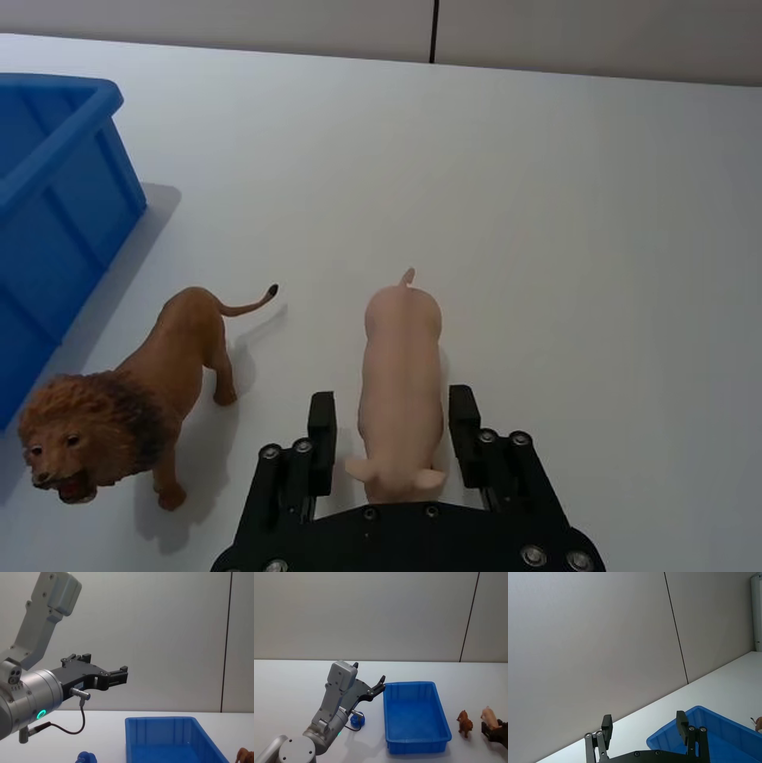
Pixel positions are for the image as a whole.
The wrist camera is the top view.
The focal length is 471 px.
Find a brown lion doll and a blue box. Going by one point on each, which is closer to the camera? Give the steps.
Brown lion doll: pixel (132, 412), depth ~ 13.2 cm
Blue box: pixel (60, 156), depth ~ 19.9 cm
Comparison: 13.2 < 19.9
Closer to the camera: brown lion doll
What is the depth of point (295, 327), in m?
0.224
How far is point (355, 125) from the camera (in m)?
0.344
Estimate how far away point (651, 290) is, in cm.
23.8
